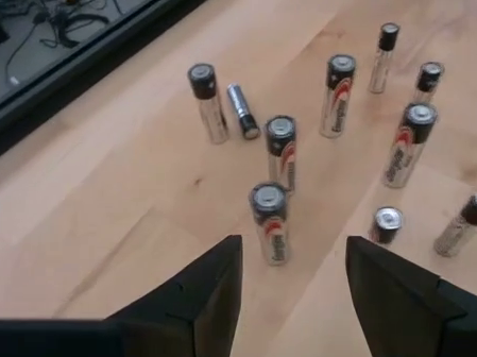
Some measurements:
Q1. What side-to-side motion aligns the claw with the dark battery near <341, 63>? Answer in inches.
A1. right: 1.0

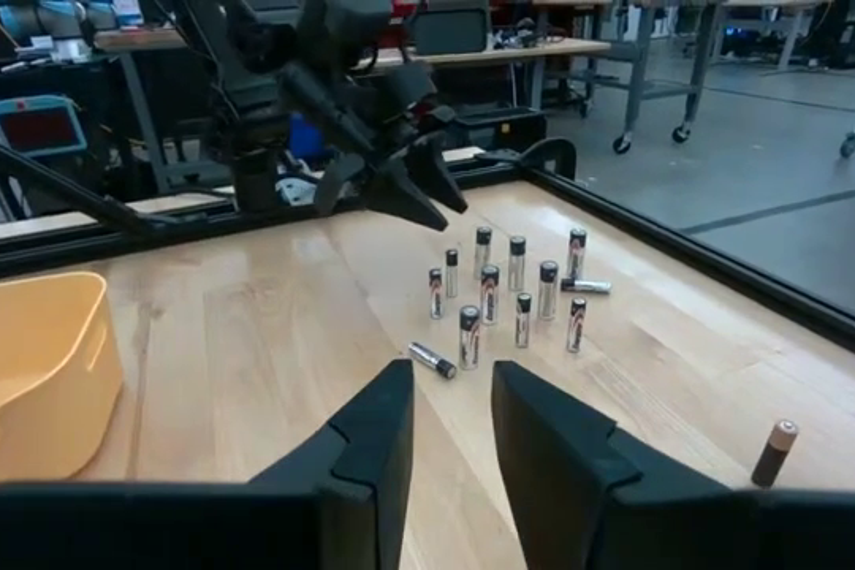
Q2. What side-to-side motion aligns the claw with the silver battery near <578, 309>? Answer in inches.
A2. right: 4.4

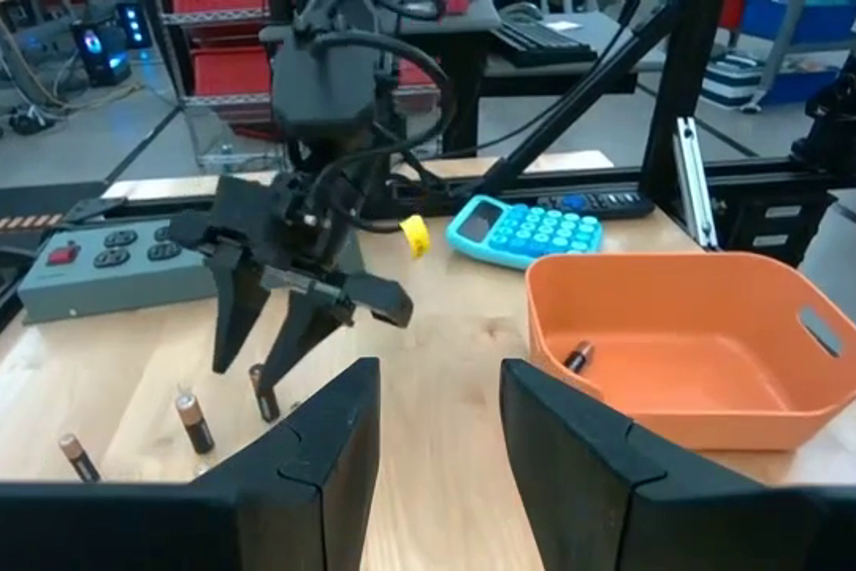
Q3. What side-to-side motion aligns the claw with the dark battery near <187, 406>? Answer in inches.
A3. left: 6.1

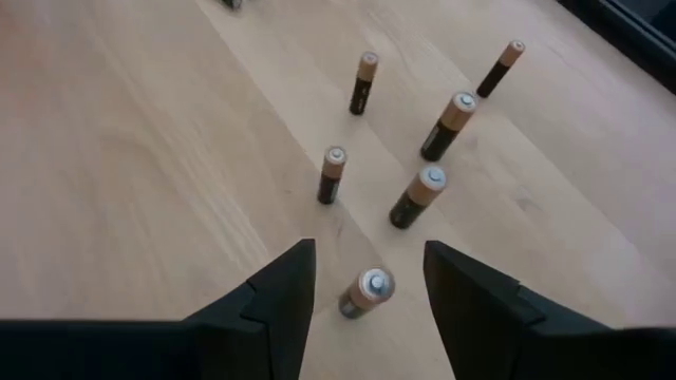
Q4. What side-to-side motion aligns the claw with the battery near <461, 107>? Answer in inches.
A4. right: 2.0

